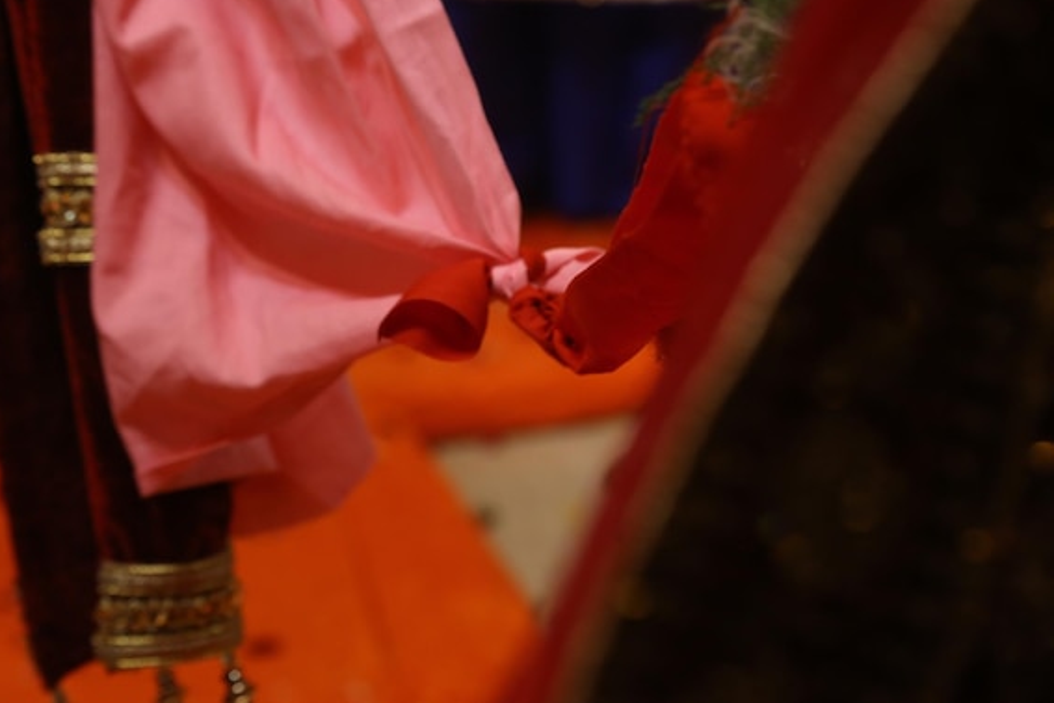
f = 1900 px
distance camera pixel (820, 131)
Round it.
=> About 88 cm.
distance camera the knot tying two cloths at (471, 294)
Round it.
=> About 120 cm.
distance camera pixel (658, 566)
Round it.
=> About 89 cm.
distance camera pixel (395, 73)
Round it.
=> About 126 cm.
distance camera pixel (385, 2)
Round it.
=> About 126 cm.
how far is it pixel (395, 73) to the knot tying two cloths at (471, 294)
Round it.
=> About 17 cm.
